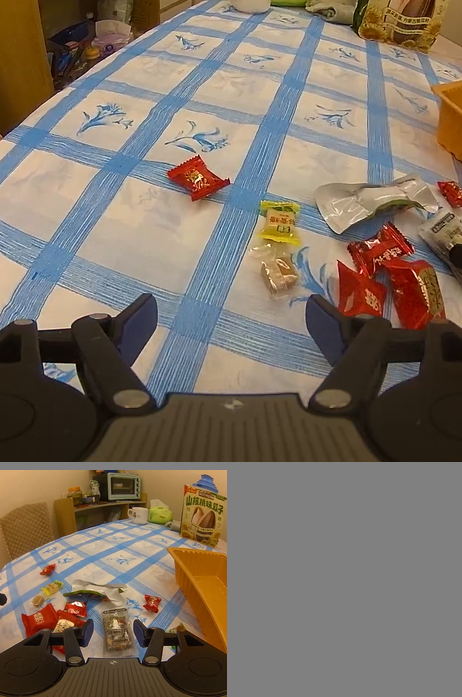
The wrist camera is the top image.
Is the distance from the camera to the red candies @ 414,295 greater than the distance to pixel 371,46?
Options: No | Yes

No

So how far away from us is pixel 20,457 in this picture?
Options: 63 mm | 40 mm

40 mm

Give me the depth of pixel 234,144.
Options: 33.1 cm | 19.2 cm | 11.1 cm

33.1 cm

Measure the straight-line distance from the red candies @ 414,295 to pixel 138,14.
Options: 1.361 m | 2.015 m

1.361 m

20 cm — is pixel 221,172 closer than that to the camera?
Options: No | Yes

No

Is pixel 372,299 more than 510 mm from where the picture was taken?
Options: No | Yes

No

